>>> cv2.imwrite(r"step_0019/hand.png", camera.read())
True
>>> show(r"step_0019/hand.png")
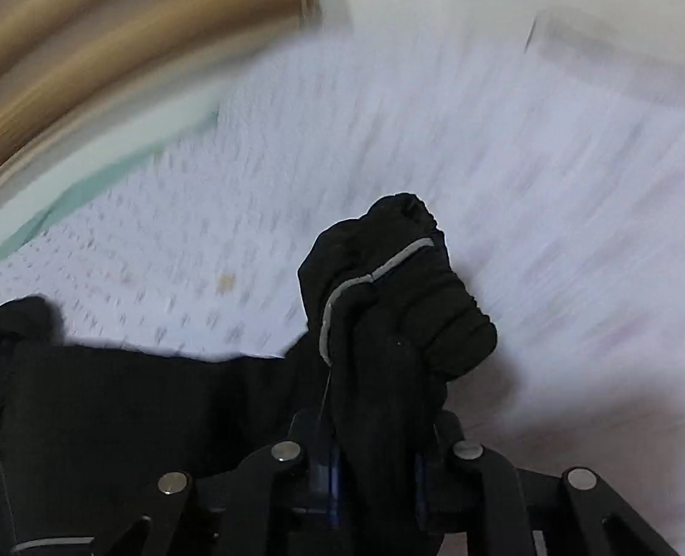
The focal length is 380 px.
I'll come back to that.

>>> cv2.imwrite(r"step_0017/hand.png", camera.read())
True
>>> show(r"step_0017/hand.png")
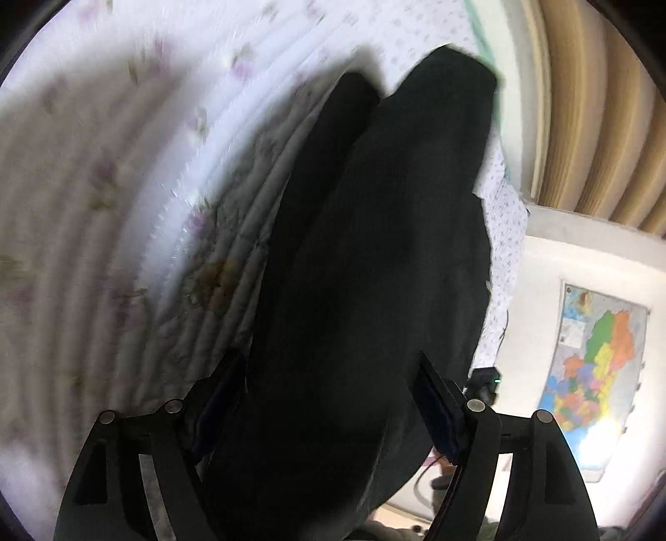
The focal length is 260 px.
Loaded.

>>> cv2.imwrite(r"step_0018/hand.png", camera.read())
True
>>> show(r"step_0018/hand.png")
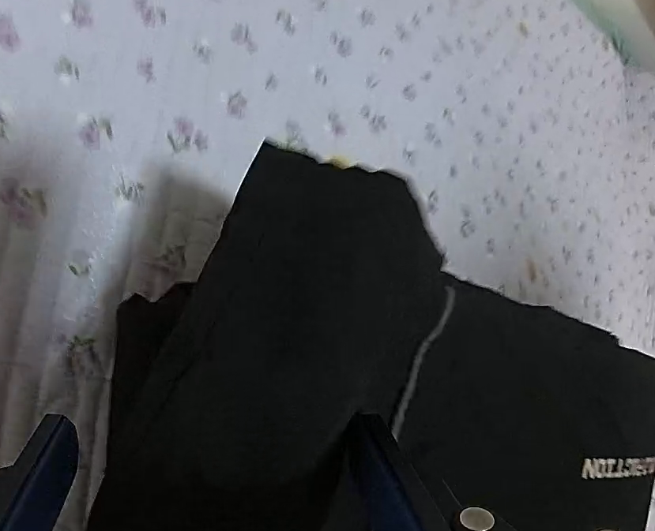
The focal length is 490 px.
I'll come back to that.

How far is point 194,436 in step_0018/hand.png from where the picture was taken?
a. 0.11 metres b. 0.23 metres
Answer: a
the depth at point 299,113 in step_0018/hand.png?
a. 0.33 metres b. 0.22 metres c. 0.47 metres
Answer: b
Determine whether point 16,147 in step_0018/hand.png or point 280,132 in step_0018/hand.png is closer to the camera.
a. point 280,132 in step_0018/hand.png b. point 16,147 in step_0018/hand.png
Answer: b
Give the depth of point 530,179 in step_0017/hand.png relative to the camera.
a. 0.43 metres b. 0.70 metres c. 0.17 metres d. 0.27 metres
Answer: b
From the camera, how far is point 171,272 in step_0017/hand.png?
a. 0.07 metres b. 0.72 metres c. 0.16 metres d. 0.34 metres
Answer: a
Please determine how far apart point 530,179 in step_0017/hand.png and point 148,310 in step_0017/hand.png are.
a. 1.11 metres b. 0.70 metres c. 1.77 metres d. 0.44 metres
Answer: a
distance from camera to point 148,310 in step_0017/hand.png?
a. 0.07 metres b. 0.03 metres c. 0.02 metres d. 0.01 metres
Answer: a
